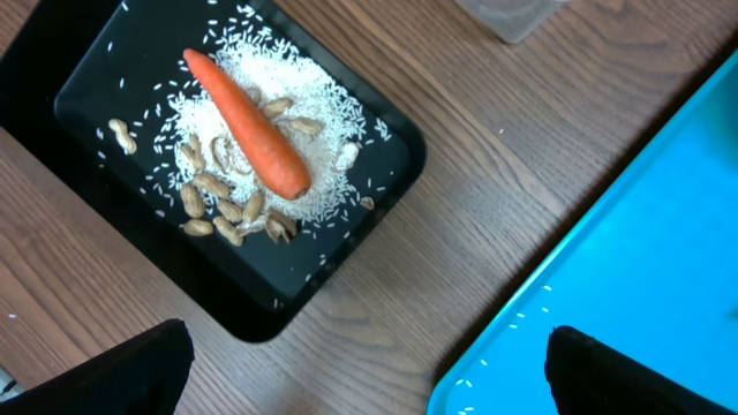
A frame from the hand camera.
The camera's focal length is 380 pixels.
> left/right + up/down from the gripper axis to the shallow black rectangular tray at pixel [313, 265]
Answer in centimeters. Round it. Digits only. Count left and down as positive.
4, 9
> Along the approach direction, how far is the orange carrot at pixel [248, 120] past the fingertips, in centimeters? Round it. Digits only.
17
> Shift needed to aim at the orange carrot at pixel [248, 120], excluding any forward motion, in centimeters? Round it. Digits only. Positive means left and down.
8, -2
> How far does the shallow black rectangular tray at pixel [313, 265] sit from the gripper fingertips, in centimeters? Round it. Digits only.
19
